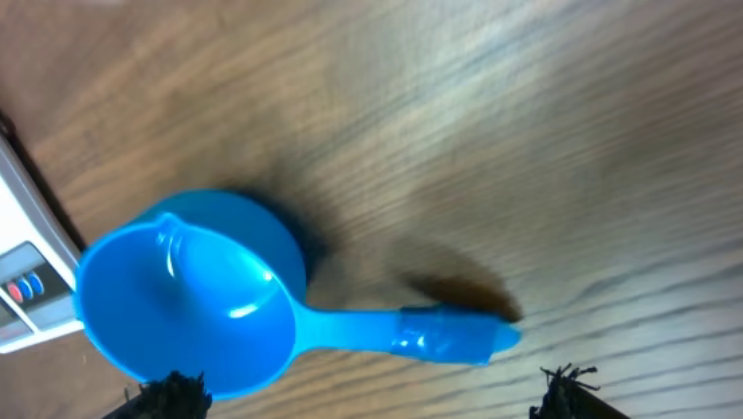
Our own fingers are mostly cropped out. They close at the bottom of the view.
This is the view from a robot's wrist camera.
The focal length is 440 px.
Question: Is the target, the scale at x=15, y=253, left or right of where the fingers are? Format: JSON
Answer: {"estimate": "left"}

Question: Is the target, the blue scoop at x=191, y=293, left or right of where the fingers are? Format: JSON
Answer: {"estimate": "left"}

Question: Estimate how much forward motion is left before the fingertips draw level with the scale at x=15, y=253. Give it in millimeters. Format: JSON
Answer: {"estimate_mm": 156}

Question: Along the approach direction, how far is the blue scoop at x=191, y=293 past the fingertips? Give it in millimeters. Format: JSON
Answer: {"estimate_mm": 115}

